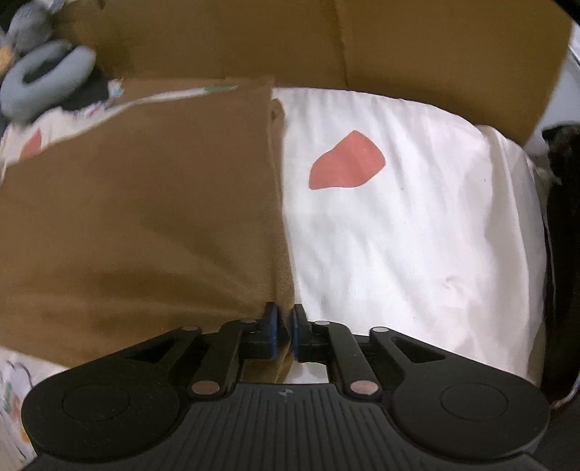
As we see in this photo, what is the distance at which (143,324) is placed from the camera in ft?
0.492

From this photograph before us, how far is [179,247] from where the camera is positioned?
178 mm

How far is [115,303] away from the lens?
0.531ft

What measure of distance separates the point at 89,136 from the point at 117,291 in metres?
0.300

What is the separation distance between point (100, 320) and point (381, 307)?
200 millimetres

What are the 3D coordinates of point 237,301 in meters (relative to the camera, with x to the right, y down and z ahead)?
(-0.029, 0.034, 0.151)

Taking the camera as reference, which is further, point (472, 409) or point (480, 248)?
point (480, 248)

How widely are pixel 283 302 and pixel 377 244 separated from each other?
0.085 meters

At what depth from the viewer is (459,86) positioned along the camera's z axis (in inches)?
8.11

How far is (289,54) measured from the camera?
292 mm

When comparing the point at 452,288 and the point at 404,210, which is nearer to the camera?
the point at 452,288

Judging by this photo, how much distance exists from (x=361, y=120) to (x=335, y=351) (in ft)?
0.792

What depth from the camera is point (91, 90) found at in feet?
1.327

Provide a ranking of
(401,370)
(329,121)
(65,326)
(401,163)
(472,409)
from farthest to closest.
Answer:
(329,121)
(401,163)
(65,326)
(401,370)
(472,409)

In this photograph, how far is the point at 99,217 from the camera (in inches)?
8.21

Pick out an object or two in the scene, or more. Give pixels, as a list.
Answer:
- grey neck pillow (43, 79)

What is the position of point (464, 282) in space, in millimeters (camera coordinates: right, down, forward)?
(127, 29, 160)

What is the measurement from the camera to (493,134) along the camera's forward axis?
7.70 inches
